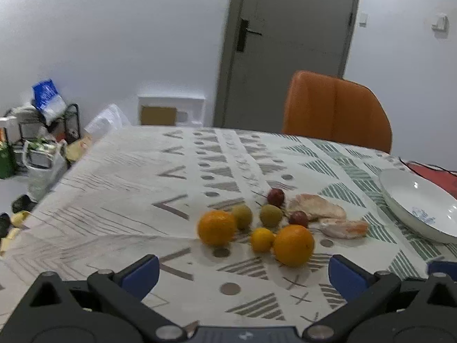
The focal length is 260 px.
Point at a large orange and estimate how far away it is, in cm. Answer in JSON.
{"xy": [293, 246], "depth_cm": 23.8}
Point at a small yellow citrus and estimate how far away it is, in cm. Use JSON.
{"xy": [262, 238], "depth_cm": 25.6}
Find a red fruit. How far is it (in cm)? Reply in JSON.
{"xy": [276, 196], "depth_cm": 32.9}
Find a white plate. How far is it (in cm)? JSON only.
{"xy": [417, 200], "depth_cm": 40.1}
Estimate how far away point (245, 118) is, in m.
1.755
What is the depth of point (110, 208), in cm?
27.7
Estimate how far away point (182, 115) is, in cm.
165.2
